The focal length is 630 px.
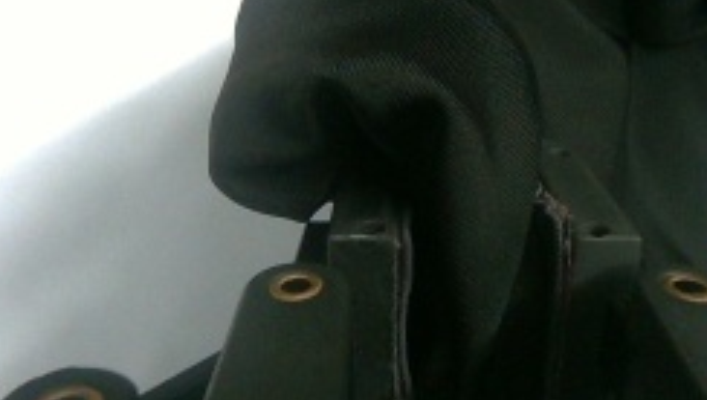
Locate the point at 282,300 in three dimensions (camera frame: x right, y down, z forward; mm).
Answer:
(-8, 11, 72)

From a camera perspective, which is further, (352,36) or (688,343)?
(352,36)

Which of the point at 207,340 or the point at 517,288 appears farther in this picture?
the point at 207,340

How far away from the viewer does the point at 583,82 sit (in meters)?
0.147

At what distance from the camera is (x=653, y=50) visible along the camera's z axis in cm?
16.0

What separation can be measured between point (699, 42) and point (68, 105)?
0.198 metres

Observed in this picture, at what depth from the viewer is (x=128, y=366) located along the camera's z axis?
18.4cm

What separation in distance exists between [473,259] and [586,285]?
15 mm

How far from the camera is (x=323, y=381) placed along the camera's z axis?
59 mm

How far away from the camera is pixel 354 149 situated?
3.77 inches

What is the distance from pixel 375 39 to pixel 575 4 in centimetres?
9.3

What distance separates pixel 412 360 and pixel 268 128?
0.040 metres

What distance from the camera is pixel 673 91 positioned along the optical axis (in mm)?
161

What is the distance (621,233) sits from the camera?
0.256 ft

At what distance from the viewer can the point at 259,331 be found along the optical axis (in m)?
0.067

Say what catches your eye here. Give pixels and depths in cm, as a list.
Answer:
- cloth (421, 39): 8.5 cm

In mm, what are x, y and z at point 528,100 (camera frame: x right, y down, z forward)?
(24, -14, 85)

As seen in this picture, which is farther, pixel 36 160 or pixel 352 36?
pixel 36 160
